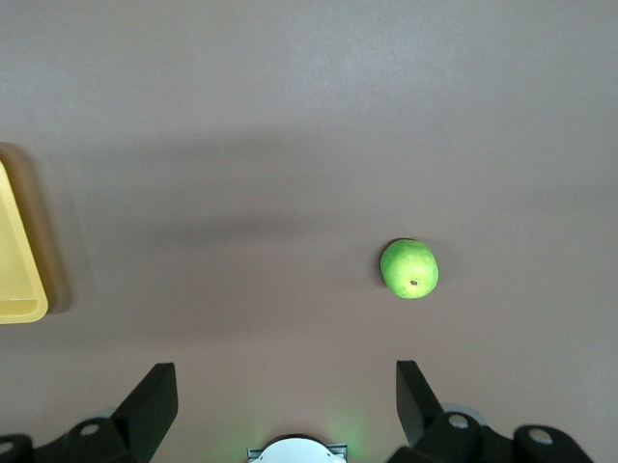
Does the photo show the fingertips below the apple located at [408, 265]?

Yes.

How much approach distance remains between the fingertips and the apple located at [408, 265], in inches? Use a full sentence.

Measured along the approach axis, the fingertips are short of the apple located at [408, 265] by 13.2 inches.

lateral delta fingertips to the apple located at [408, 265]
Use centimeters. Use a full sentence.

The left-right offset of the apple located at [408, 265] with respect to the end effector is 14.5 centimeters to the right.

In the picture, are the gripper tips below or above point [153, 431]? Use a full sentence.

The gripper tips appear above point [153, 431] in the picture.

